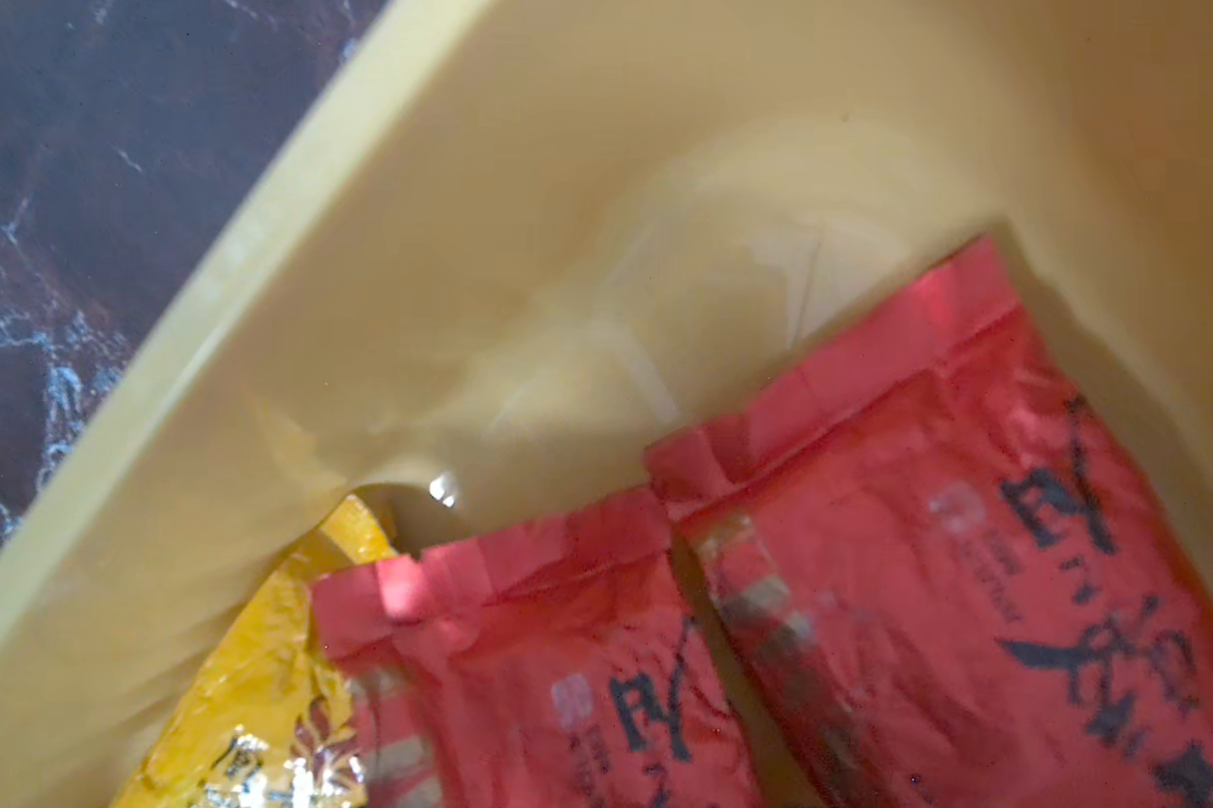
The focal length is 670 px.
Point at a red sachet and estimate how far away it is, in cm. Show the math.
Position in the image: (986, 646)
Edge pixels: (829, 802), (1202, 591)
Size in the image = sqrt((1202 - 829)^2 + (802 - 591)^2) = 429 px
Physical size: about 5.0 cm
Depth = focal length * physical size / size in the image = 670 * 5.0 / 429 = 7.8 cm
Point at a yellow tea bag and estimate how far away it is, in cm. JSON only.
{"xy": [248, 775], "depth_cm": 11.0}
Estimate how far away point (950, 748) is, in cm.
8.3
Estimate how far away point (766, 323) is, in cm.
10.9
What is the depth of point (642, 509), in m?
0.098
